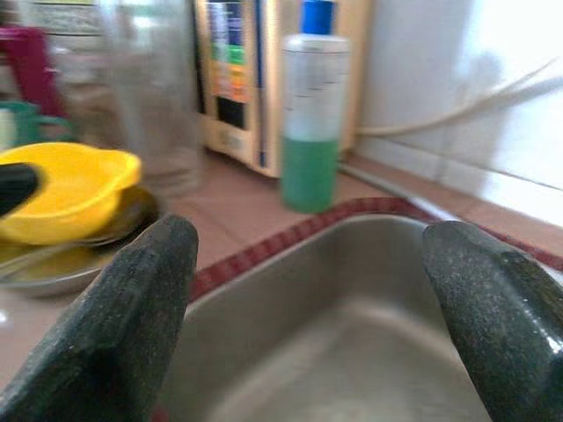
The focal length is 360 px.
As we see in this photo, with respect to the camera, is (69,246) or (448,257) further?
(69,246)

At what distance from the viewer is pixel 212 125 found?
0.464 m

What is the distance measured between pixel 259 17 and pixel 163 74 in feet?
0.368

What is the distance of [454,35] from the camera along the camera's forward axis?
389 mm

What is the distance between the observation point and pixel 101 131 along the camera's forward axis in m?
0.414

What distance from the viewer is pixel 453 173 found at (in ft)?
1.422

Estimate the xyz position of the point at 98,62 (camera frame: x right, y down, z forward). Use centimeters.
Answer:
(-20.4, -16.0, 39.0)

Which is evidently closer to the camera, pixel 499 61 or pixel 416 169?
pixel 499 61

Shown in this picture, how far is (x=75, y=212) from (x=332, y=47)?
0.254m

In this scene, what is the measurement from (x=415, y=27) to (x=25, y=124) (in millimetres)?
452

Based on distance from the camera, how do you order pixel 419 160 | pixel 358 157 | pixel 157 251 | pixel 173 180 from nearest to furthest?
pixel 157 251, pixel 173 180, pixel 419 160, pixel 358 157

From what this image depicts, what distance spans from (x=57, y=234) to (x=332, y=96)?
0.864 feet

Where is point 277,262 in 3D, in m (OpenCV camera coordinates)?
(-0.004, 0.054, 0.337)

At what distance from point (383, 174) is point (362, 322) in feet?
0.634

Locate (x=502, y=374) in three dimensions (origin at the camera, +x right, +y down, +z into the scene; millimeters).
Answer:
(43, 32, 67)

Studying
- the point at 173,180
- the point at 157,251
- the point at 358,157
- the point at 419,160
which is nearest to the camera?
the point at 157,251

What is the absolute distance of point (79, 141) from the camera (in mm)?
416

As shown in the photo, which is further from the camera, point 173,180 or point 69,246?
point 173,180

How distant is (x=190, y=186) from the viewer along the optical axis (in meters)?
0.418

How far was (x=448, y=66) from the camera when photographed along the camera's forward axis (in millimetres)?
402

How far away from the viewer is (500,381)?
68 millimetres

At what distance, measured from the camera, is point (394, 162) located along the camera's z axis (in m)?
0.488

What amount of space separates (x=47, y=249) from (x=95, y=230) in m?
0.039
